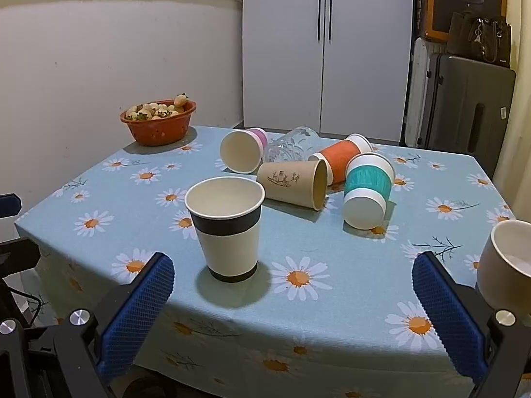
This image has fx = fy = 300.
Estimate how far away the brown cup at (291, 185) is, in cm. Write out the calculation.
Physical span: about 5.7 cm
Endpoints: (291, 161), (291, 203)
Span in the image = 203 - 161 = 42 px
Depth = focal length * physical span / span in the image = 300 * 5.7 / 42 = 40.7 cm
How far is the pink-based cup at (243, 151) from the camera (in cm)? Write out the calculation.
Physical span: about 8.4 cm
Endpoints: (219, 153), (266, 150)
Span in the image = sqrt((266 - 219)^2 + (153 - 150)^2) = 47 px
Depth = focal length * physical span / span in the image = 300 * 8.4 / 47 = 53.6 cm
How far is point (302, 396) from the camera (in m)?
0.291
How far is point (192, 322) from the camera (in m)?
0.262
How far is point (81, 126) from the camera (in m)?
0.727
